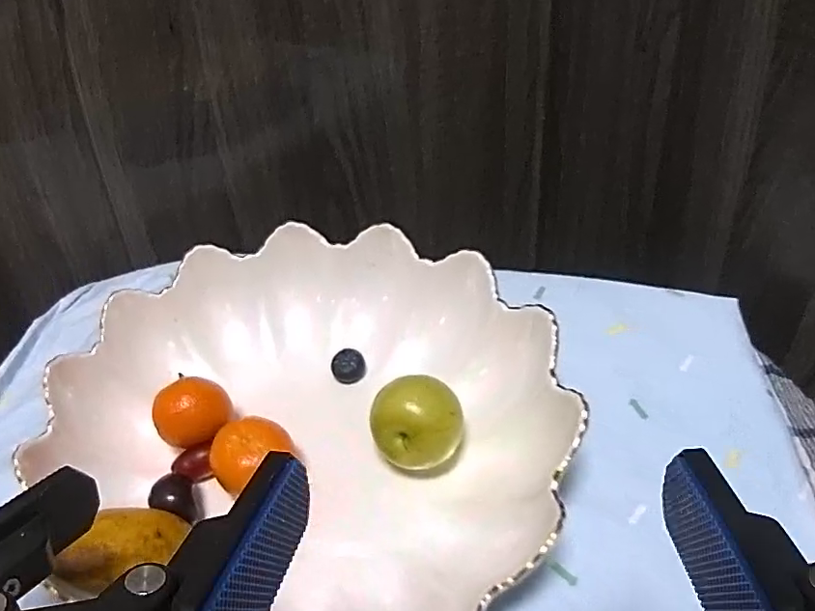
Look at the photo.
### Check this for me: is the green apple wider than 0.09 m?
No.

### From the camera's view, to reach the yellow-brown mango, which way must the green apple travel horizontally?
Left.

### Which way must the white scalloped bowl at 515,456 move to reach the yellow-brown mango, left or right?
Left.

### From the viewpoint of the camera, is the yellow-brown mango to the right or left of the blue cloth at 669,367?
Left.

### In image coordinates, must the white scalloped bowl at 515,456 move up or down to reach the blueberry?
Up.

### To place the blueberry at the yellow-brown mango, which direction across the image would it travel, left or right?
Left.

### The yellow-brown mango is the goal: which vertical direction on screen gets the green apple there?
Down.

